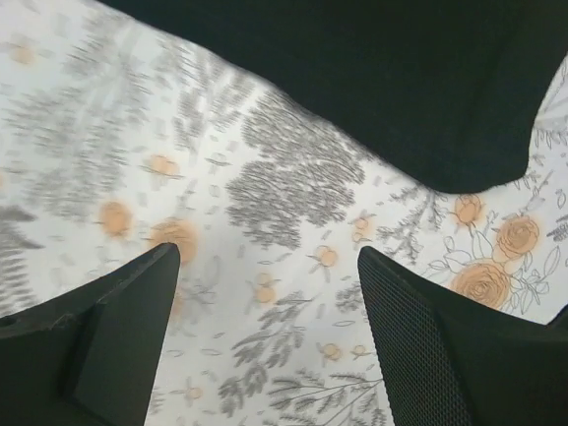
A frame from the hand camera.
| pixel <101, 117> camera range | 221 millimeters. |
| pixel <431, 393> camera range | 84 millimeters. |
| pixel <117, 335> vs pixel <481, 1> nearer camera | Pixel <117, 335>. |
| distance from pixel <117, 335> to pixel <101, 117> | 168 millimeters. |
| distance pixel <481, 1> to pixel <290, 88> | 116 millimeters. |
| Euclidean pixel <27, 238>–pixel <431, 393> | 247 millimeters. |
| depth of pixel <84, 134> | 223 millimeters. |
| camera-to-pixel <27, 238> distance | 235 millimeters. |
